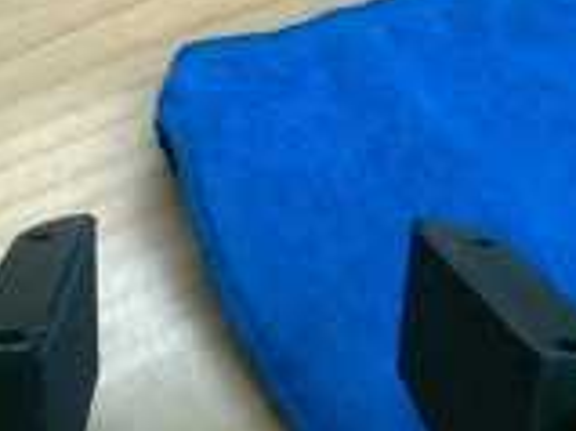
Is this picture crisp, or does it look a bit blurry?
A bit blurry
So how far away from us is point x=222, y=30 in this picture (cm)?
Roughly 17 cm.
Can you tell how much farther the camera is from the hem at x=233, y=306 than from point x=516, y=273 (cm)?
Roughly 4 cm.
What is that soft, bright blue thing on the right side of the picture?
It is a piece of blue fabric that looks like a cloth or towel.
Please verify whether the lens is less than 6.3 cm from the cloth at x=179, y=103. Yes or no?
No.
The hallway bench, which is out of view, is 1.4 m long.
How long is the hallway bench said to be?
1.4 m
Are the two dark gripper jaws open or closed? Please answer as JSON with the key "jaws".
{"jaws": "open"}
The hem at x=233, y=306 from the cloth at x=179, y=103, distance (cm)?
Roughly 4 cm.
